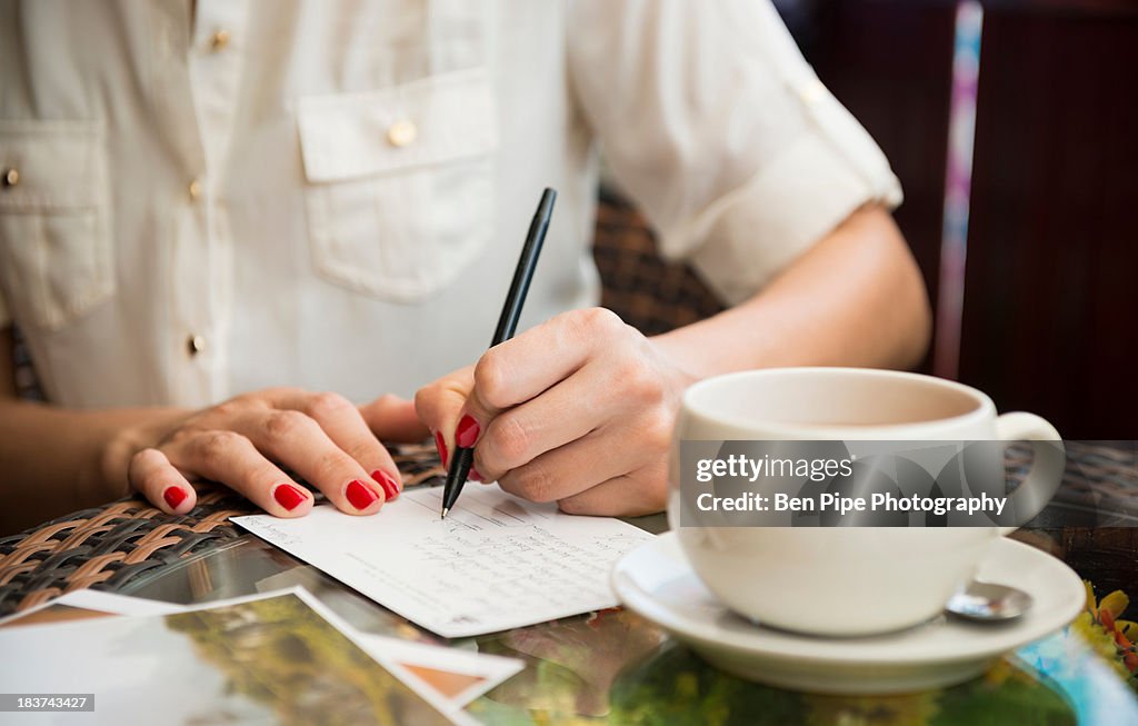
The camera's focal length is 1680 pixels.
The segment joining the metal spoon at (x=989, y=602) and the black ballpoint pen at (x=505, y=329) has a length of 293mm.
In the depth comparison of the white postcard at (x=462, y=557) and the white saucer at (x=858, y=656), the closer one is the white saucer.
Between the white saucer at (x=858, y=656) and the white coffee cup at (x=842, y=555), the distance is 30mm.
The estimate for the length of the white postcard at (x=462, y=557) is 165mm.
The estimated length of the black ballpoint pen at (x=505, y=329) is 157mm.
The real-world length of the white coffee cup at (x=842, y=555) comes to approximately 122mm.
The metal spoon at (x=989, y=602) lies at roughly 542mm from the camera.
